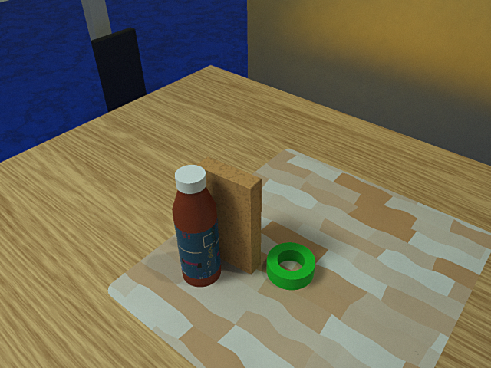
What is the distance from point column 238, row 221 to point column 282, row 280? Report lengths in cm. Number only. 8.7
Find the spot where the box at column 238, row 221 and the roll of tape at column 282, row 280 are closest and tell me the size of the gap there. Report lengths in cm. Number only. 0.8
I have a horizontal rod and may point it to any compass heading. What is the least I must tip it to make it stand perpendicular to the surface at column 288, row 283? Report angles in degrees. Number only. 1
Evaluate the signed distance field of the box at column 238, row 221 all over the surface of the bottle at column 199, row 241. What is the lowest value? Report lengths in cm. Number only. 0.5
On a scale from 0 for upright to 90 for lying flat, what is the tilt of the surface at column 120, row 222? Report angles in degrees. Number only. 90
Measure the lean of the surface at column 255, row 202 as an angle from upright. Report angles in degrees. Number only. 0
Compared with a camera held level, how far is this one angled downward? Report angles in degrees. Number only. 39
